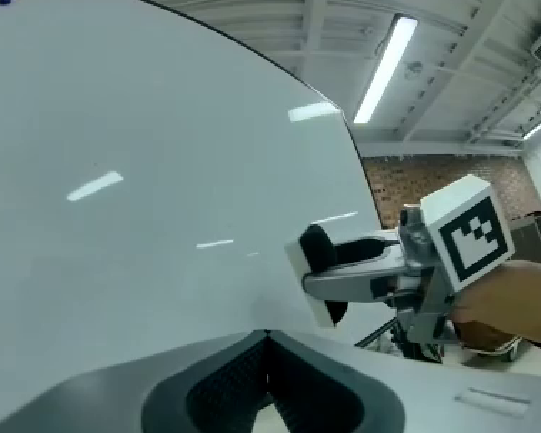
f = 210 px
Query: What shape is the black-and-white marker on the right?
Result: It is square.
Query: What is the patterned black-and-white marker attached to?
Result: It is on a white block mounted on the grey mechanical gripper at the right.
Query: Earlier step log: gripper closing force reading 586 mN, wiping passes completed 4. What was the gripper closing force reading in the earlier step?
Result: 586 mN
Query: Tell me whether the eraser seen at column 319, row 255 is closer to the camera than the point at column 356, row 333.
Result: yes
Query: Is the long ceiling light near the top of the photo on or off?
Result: On
